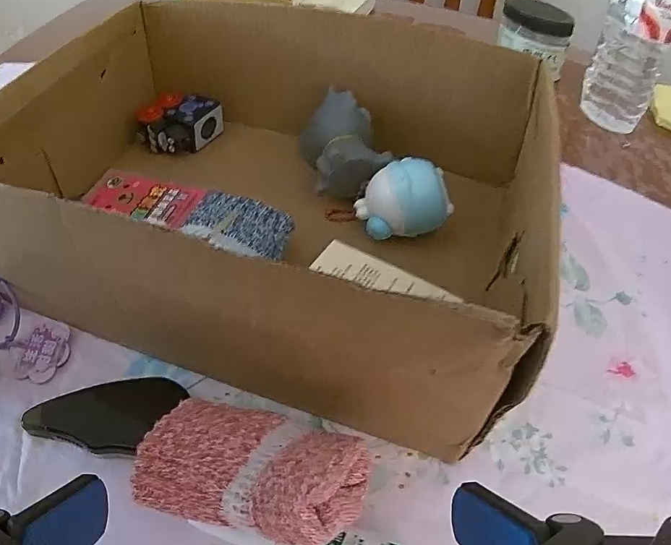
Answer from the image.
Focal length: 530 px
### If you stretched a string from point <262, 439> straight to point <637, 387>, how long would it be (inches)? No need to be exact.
My estimate is 8 in.

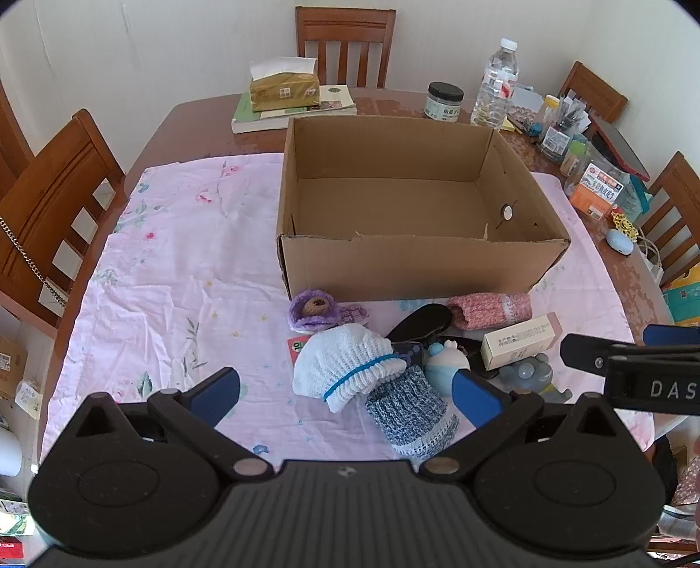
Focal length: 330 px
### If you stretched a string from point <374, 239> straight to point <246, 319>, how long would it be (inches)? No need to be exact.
My estimate is 6 in.

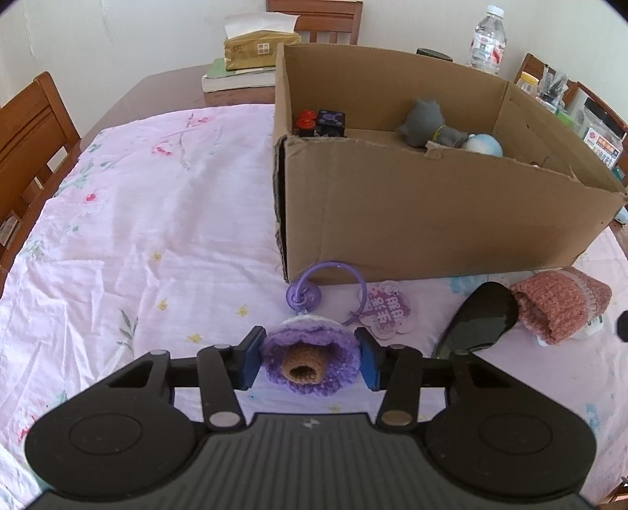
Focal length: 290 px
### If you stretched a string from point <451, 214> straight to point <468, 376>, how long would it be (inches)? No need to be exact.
My estimate is 4 in.

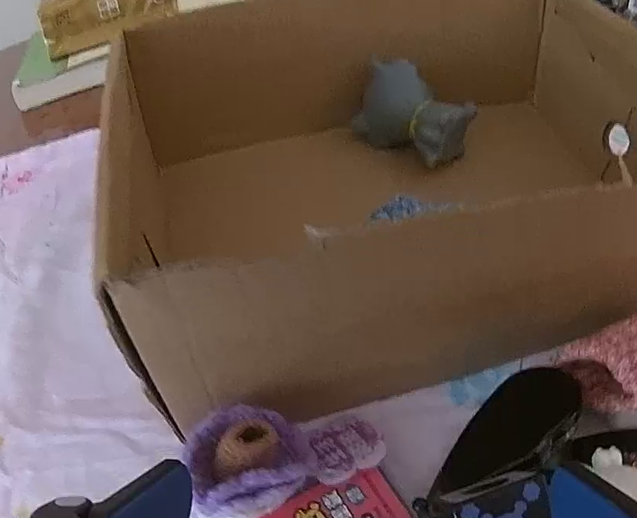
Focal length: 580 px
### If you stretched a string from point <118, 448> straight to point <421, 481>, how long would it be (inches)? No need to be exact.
My estimate is 5 in.

